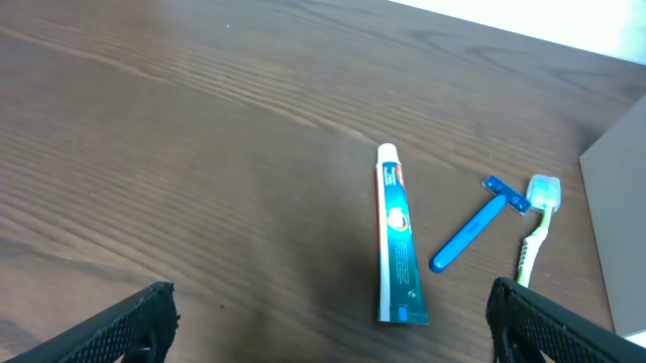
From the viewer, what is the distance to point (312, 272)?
8.86 inches

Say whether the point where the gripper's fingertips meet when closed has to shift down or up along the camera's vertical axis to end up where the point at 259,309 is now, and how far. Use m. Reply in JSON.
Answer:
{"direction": "down", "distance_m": 0.046}

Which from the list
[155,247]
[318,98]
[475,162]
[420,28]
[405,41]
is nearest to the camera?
[155,247]

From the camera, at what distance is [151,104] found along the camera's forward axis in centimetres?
31.4

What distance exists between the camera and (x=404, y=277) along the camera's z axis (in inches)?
8.58

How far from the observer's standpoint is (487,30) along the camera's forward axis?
0.506 meters

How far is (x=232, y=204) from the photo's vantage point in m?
0.253

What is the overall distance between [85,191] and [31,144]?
0.074 m

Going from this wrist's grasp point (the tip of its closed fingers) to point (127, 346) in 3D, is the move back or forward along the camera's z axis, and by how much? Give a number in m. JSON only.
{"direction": "back", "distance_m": 0.022}

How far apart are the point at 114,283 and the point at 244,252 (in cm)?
8.2

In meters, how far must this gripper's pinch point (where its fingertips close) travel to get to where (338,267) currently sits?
0.138

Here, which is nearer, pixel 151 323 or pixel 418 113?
pixel 151 323

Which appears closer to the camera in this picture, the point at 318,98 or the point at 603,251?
the point at 603,251

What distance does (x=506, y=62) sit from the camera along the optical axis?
449 millimetres

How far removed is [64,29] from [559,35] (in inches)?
26.93

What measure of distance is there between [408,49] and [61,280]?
43.5 cm

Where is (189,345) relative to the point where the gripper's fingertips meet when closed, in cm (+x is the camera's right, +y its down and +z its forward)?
(-7.8, 6.1, 9.3)

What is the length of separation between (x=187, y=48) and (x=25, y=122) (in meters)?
0.175

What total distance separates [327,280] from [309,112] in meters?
0.177

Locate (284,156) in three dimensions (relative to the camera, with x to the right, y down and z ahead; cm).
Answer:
(-3.7, -2.3, 29.0)

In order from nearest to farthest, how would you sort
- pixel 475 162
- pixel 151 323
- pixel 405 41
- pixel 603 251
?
pixel 151 323 → pixel 603 251 → pixel 475 162 → pixel 405 41

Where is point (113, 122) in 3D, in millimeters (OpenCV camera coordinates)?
(-191, -54, 293)

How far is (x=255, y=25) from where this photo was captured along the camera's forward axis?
43.4cm

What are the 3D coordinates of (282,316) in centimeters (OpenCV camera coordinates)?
(-2.7, 8.4, 20.5)

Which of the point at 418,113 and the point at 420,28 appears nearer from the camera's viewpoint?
the point at 418,113

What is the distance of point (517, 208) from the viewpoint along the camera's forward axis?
0.906ft

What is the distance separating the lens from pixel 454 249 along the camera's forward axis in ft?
0.786
